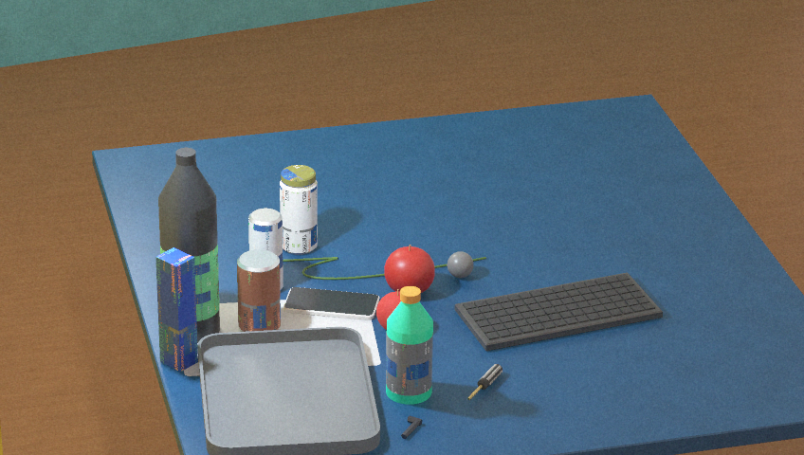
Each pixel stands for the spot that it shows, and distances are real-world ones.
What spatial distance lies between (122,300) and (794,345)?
74.54 inches

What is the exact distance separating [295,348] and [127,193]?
58.6cm

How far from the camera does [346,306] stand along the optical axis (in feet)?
12.94

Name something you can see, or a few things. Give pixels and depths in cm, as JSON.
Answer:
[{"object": "tray", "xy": [287, 392], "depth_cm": 373.4}, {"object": "jar", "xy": [299, 209], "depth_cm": 405.6}]

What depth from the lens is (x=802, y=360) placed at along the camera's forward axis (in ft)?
12.59

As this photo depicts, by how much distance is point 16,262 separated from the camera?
17.957 ft

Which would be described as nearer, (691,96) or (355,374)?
(355,374)

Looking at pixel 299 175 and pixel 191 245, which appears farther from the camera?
pixel 299 175

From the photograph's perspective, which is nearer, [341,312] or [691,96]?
[341,312]

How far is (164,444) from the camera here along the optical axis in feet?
15.95

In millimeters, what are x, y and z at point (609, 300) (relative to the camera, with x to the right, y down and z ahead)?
(328, 115, 3955)

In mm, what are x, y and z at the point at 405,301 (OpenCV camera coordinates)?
(5, 109, 3655)

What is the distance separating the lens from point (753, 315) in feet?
12.97

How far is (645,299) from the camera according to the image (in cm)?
395.9

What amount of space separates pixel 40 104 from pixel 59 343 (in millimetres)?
1126

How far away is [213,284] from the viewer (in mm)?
3830

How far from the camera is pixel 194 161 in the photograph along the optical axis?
12.284ft

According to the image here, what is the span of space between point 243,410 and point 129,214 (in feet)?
2.11
